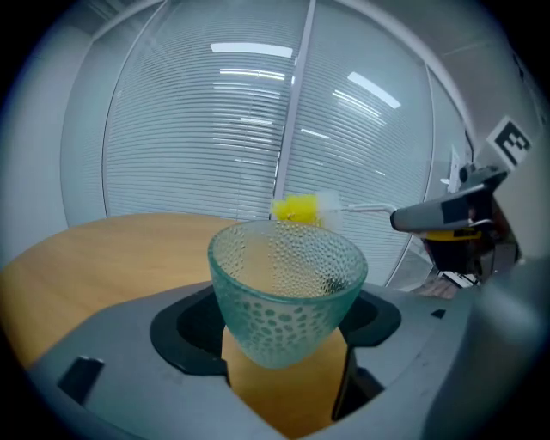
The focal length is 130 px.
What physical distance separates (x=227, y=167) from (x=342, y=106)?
0.569 meters

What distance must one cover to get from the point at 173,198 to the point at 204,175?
19.3cm

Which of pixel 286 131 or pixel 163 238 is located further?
pixel 286 131

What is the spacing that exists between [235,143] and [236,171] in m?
0.111

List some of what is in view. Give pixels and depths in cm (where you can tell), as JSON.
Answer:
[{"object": "brush", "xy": [302, 210], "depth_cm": 18.2}, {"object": "cup", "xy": [287, 288]}]

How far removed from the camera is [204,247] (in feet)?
1.018

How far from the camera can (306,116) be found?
44.2 centimetres

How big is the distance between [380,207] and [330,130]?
1.686 ft

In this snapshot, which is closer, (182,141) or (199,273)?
(199,273)

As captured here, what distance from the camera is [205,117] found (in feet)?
1.324

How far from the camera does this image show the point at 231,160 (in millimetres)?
479

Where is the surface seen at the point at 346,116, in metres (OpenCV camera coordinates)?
(0.310, -0.455, 0.445)

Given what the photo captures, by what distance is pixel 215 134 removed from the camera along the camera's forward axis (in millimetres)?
435

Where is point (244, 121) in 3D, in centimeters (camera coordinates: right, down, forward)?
(-12.7, -38.3, 43.2)

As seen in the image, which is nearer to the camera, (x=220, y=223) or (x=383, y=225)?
(x=220, y=223)

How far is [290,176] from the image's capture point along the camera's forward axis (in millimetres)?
522

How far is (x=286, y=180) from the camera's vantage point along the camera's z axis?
0.528 meters

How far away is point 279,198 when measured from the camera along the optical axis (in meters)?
0.531
